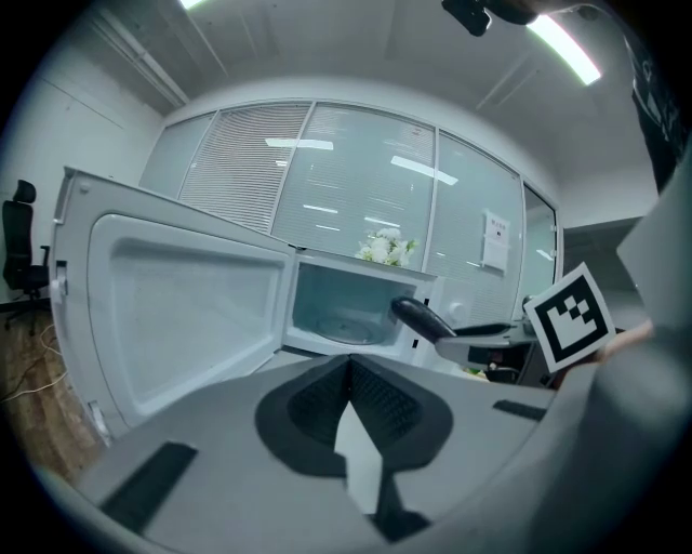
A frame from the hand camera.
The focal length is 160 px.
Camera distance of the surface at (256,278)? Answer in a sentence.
The camera is 9.7 inches from the surface at (256,278).

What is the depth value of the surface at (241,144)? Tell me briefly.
Around 39.3 inches.

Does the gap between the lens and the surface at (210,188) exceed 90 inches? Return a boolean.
False

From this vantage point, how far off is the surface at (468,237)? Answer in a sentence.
The depth is 42.5 inches.

